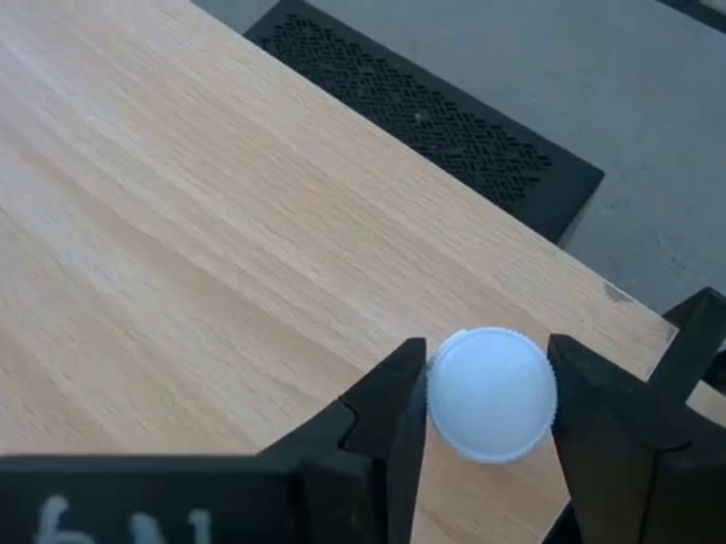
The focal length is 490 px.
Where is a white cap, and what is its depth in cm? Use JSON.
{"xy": [493, 399], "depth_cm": 9.3}
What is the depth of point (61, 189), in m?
0.20
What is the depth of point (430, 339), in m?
0.17
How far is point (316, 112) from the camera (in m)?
0.21
